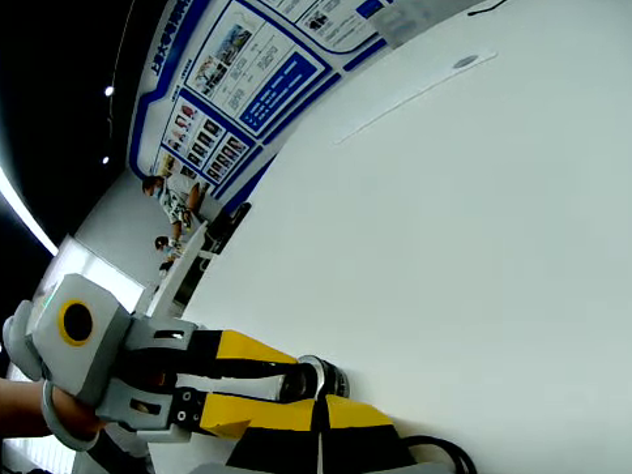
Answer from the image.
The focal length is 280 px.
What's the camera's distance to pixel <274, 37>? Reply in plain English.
1753 mm or so.

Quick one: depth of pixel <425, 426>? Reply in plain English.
It's 86 mm away.

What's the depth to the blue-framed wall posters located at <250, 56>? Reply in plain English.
Estimated at 1945 mm.

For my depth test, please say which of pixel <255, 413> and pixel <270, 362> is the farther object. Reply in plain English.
pixel <270, 362>

